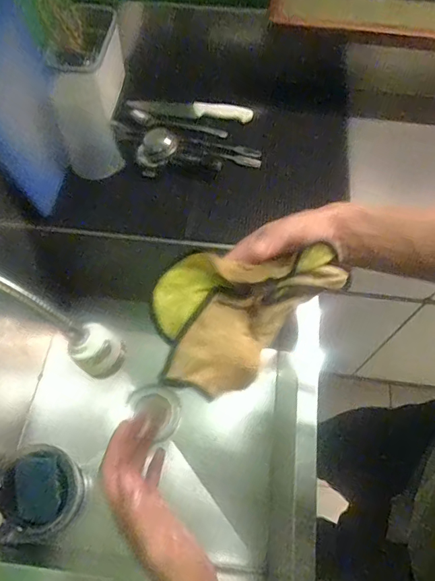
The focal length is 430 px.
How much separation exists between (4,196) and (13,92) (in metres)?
0.171

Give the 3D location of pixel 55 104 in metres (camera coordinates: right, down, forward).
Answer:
(-0.283, -0.326, 0.746)

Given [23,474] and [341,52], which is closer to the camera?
[23,474]

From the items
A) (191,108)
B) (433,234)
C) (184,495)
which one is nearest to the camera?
(433,234)

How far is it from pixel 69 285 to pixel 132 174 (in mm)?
265

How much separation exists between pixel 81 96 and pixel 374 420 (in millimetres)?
766

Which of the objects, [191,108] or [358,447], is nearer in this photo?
[358,447]

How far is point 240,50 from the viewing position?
0.924 m

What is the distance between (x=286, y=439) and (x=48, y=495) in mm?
511

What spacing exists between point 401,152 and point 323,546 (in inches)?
31.58

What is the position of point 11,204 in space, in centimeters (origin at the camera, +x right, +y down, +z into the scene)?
(-36.5, -15.2, 75.5)

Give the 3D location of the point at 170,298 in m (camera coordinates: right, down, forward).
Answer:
(-0.044, 0.007, 0.393)

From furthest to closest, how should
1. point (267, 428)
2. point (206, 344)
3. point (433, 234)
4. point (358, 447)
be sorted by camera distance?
1. point (267, 428)
2. point (358, 447)
3. point (433, 234)
4. point (206, 344)

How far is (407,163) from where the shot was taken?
96.6 centimetres

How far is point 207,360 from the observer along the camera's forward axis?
14.54 inches

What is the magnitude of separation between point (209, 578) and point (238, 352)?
20.5 cm

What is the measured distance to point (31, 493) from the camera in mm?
749

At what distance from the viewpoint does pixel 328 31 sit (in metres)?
0.779

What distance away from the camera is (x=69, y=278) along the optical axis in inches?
34.56

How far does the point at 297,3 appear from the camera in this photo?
80.5 centimetres

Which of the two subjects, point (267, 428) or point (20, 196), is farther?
point (267, 428)

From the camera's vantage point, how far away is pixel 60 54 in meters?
0.802

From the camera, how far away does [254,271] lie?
39.2 cm
